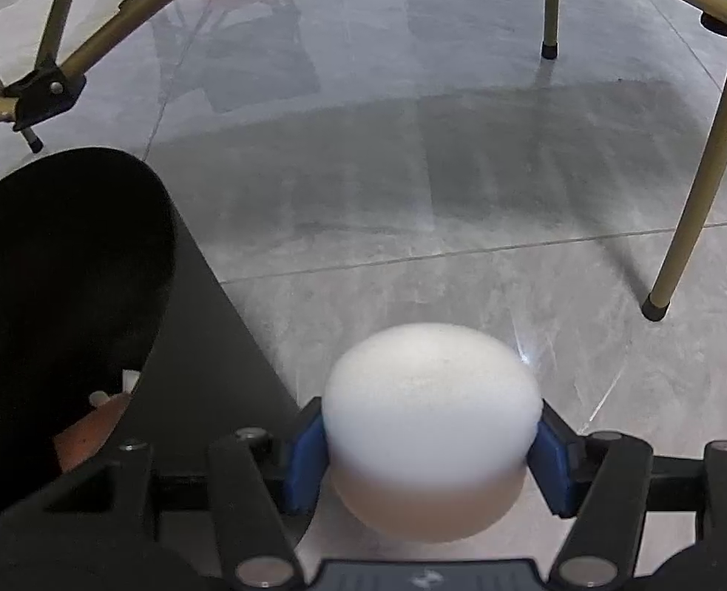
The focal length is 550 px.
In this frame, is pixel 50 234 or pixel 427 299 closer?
pixel 50 234

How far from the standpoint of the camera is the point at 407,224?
1.846 feet

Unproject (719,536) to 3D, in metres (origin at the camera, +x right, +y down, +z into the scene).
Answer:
(0.044, 0.031, 0.054)

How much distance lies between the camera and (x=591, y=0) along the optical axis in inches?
30.30

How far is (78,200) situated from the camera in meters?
0.30

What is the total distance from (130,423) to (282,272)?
37.6cm

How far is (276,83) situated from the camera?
0.74 metres

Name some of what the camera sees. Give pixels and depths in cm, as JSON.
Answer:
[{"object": "bin", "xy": [20, 265], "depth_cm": 32.0}, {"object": "white foam dome", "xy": [430, 397], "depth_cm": 11.3}]

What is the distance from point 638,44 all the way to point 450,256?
494 millimetres

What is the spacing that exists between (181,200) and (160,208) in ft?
1.30

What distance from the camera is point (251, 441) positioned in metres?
0.10

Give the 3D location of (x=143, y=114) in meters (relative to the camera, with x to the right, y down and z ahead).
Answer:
(-0.346, -0.274, 0.771)

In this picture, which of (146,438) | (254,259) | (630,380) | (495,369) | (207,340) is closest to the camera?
(495,369)

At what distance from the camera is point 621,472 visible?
0.259 ft

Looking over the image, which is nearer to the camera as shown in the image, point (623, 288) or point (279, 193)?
point (623, 288)

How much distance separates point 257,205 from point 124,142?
0.29 metres

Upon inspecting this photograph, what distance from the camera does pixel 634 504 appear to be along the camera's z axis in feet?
0.22

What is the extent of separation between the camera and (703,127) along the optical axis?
57.7 centimetres
